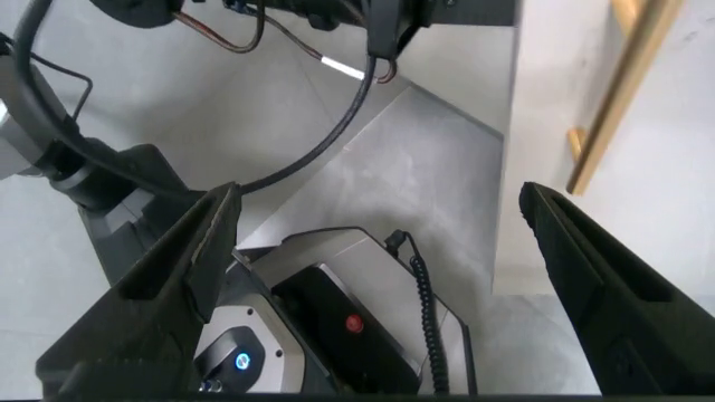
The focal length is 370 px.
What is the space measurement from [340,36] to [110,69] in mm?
421

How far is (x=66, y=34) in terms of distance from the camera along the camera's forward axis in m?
0.510

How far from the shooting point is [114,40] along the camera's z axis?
0.540 meters

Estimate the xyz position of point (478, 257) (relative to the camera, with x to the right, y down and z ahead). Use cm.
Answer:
(26.7, 12.5, 80.5)

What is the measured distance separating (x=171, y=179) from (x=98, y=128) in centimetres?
16.0

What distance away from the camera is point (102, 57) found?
1.790ft

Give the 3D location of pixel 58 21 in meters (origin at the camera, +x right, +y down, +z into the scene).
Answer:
(-0.416, -0.250, 0.507)

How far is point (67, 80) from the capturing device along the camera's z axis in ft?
1.836

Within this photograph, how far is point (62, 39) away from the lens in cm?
51.2

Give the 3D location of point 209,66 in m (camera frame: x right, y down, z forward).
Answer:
(-0.264, -0.240, 0.651)

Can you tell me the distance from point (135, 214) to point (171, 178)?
8.0 centimetres

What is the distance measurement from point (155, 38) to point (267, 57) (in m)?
0.198

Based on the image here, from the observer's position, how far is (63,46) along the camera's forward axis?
1.697ft

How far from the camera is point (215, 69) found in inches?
26.06

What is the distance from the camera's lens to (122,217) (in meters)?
0.563

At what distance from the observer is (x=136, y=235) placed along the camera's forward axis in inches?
21.76
